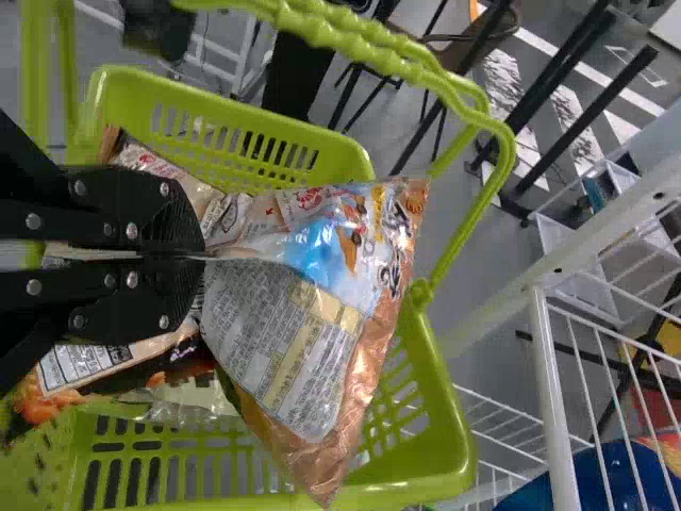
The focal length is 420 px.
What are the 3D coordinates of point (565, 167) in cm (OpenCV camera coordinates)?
(148.5, -57.7, 281.1)

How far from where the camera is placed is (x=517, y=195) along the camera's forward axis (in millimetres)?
2321

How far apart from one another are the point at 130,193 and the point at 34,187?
0.087 ft

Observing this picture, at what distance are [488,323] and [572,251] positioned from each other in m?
0.090

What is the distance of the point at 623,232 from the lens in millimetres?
240

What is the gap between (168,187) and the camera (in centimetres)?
14.1

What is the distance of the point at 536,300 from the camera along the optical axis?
0.275 meters

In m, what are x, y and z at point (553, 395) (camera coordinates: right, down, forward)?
(0.120, 0.082, 0.240)

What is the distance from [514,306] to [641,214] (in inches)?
3.92

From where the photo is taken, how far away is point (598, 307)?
1873 mm

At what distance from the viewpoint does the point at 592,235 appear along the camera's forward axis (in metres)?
0.246

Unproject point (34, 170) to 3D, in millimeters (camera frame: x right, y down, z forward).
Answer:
(-73, -19, 98)

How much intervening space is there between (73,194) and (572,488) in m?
0.245

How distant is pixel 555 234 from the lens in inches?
83.16

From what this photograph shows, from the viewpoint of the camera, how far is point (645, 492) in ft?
0.952

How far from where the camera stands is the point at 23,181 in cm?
9.9

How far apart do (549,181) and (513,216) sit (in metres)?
0.633
